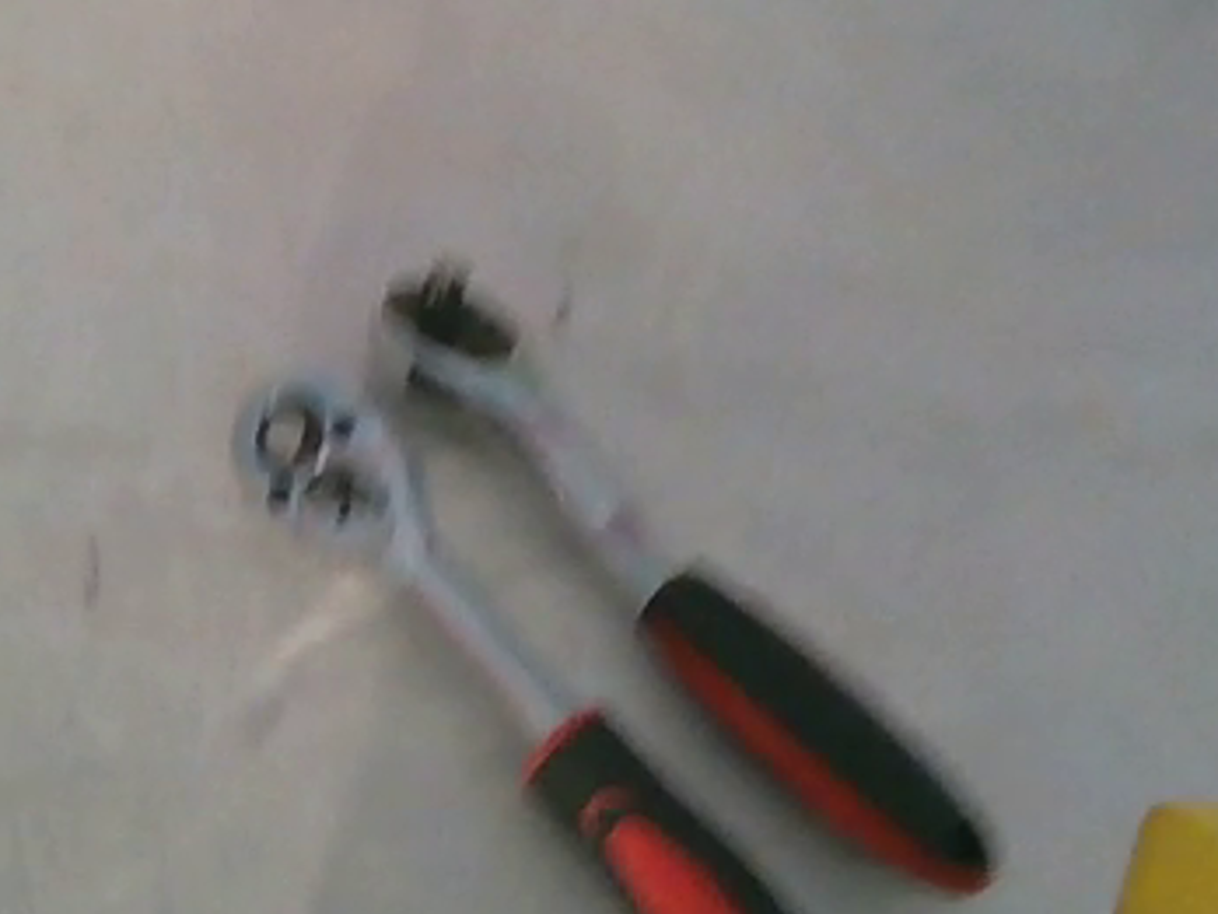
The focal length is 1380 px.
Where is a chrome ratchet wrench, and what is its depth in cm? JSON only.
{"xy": [323, 464], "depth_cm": 24.7}
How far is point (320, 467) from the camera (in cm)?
24.7
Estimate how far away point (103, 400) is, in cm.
27.4
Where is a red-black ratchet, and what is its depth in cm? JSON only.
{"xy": [761, 677], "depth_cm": 22.5}
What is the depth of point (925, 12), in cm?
38.9
